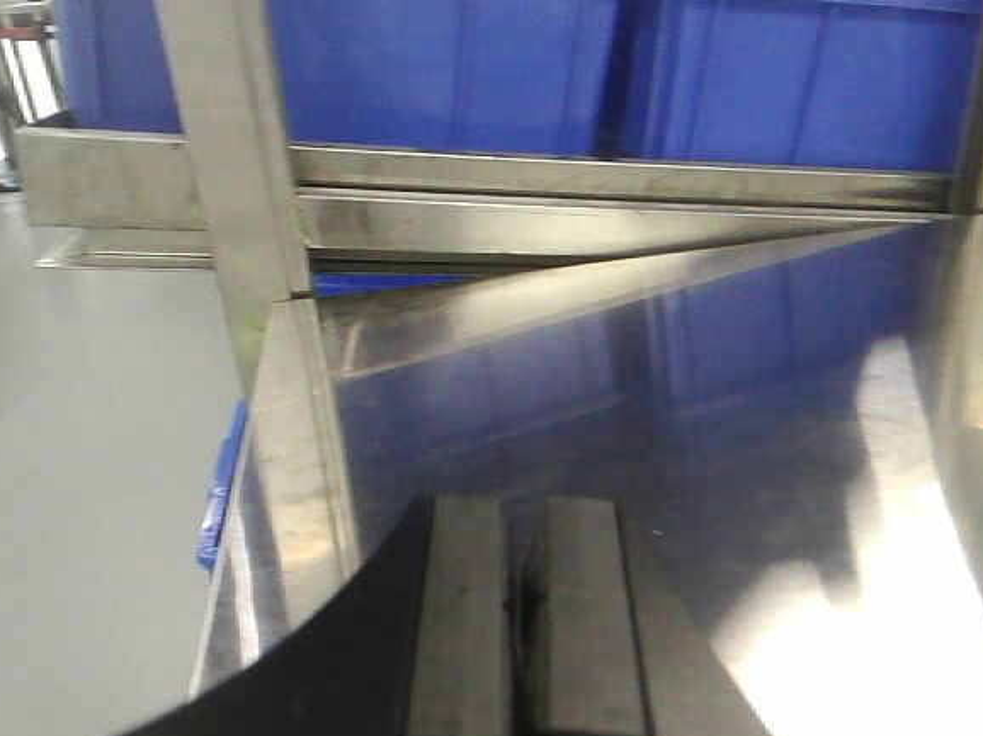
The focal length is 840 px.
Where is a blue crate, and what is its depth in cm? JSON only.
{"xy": [820, 84], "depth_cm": 70.9}
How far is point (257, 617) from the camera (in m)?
0.300
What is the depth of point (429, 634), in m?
0.081
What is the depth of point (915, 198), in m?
0.727
